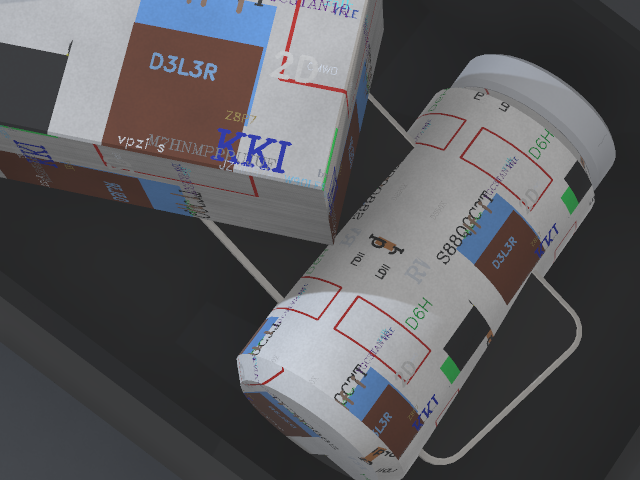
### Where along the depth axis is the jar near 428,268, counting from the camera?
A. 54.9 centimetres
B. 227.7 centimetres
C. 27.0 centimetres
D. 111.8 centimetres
A

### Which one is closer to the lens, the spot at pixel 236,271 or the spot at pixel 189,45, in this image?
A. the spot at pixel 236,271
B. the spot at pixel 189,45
B

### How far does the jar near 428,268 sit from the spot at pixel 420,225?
1.5 centimetres.

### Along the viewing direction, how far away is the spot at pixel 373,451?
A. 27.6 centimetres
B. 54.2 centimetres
B

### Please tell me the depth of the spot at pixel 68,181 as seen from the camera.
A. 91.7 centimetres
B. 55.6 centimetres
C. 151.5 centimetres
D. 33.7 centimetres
B

